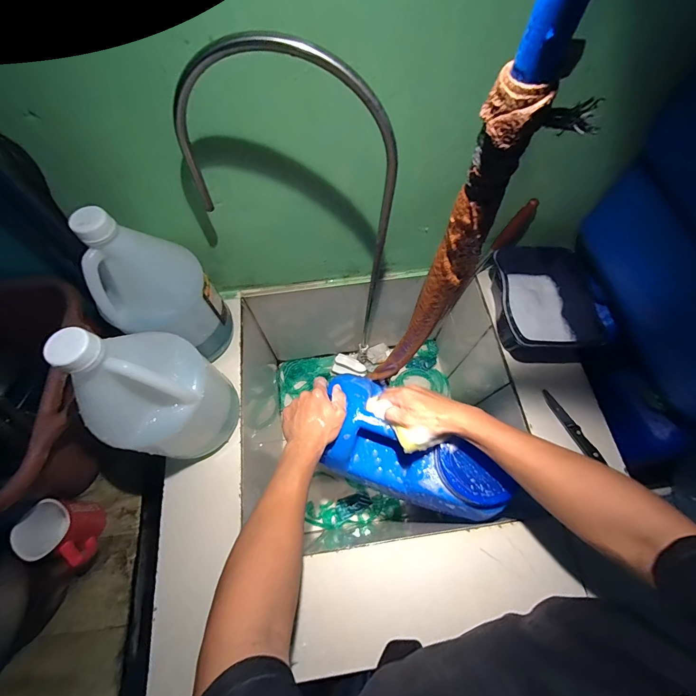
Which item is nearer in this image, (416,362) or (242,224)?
(242,224)

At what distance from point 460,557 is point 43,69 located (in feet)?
2.559

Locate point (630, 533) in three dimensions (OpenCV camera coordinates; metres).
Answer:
(0.272, 0.179, 0.319)

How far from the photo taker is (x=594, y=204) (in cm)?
56.3

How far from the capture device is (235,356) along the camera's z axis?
2.009 feet

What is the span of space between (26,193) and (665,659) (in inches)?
29.54

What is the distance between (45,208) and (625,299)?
0.861 metres

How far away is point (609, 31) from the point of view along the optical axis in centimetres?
41.7

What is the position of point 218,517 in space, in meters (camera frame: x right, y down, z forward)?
(-0.216, 0.283, 0.553)

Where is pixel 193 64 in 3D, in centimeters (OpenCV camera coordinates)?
(-13.2, -24.3, 28.4)

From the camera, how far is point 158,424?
0.395 m

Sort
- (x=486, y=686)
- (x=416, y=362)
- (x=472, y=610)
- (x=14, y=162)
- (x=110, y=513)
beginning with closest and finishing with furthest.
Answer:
(x=486, y=686) < (x=14, y=162) < (x=472, y=610) < (x=110, y=513) < (x=416, y=362)

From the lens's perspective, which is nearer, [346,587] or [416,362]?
[346,587]

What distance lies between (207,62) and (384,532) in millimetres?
891

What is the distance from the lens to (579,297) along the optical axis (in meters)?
0.624

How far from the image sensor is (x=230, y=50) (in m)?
0.276

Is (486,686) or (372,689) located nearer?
(486,686)

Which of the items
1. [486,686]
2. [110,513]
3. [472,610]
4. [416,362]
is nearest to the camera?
[486,686]

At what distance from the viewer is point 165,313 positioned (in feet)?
1.511

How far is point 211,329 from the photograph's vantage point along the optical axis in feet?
1.749

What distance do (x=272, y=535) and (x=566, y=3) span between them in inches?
16.40

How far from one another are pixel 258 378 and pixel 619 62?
92.5 centimetres

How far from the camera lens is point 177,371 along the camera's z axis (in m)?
0.406
